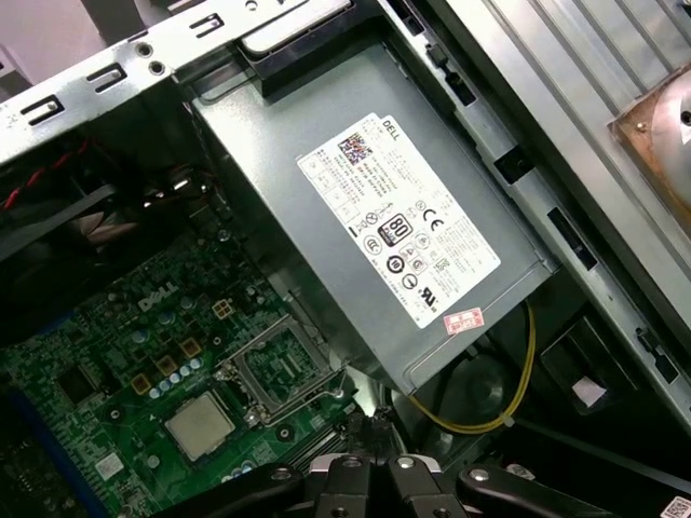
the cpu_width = 3 cm
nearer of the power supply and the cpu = The power supply
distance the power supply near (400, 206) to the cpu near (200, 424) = 19 cm
